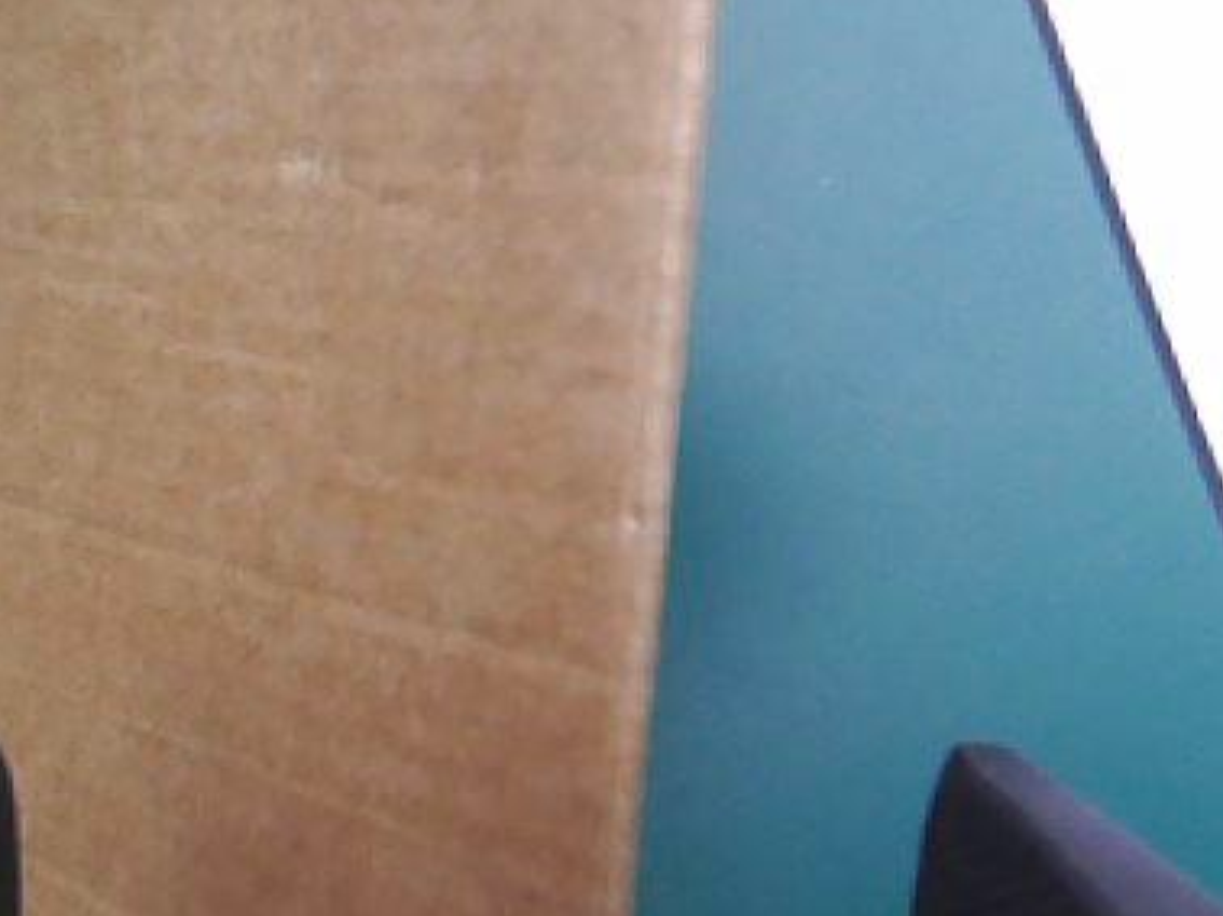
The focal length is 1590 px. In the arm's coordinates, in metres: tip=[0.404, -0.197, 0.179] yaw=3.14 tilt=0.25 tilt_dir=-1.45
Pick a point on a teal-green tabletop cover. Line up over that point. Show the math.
Teal-green tabletop cover: at (952, 532)
Where the gripper would land: (480, 575)
Offset right in the image ~ 0.066 m
Offset up in the image ~ 0.008 m
Image right, in the arm's axes = (cos(yaw), sin(yaw)) = (cos(3.14), sin(3.14)) = (-1.000, 0.002)
Image up, in the arm's axes = (-sin(yaw), cos(yaw)) = (-0.002, -1.000)
Move = offset right * image right + offset up * image up = 0.066 * (-1.000, 0.002) + 0.008 * (-0.002, -1.000) = (-0.066, -0.008) m
Goal = tip + move = (0.404, -0.197) + (-0.066, -0.008) = (0.338, -0.205) m
Length of the move = sqrt((-0.066)**2 + (-0.008)**2) = 0.066 m
Already lined up (within 0.02 m)? 0.066 >= 0.02, so no
